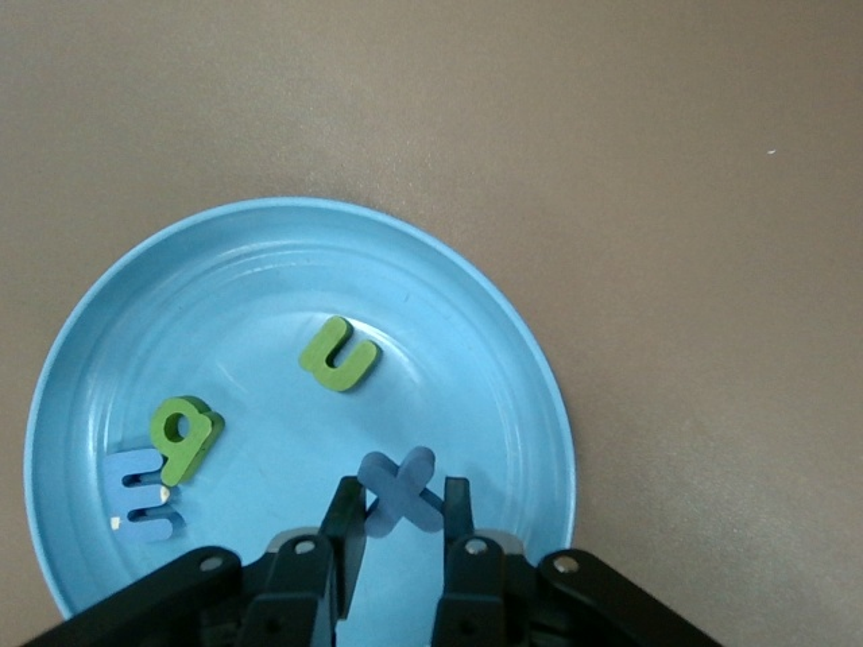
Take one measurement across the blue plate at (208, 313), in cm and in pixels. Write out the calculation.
Physical size ~ 18.7 cm
Edge pixels: (29, 423), (545, 362)
Size in the image = sqrt((545 - 29)**2 + (423 - 362)**2) = 520 px
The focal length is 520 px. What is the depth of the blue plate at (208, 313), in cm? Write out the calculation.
Distance = focal length * physical size / size in the image = 520 * 18.7 / 520 = 18.7 cm
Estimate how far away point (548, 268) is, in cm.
20.0
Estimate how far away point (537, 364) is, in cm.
17.8
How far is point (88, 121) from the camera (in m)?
0.214
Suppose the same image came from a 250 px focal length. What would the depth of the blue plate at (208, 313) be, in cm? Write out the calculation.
Distance = focal length * physical size / size in the image = 250 * 18.7 / 520 = 9.0 cm
